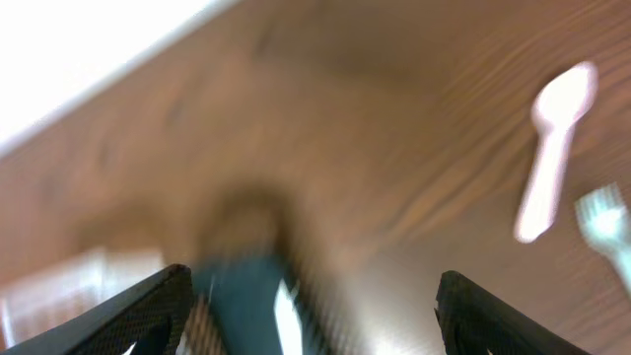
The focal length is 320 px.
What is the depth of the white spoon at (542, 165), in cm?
31.8
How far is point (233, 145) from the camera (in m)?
0.381
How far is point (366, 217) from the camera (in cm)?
34.1
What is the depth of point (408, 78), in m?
0.347
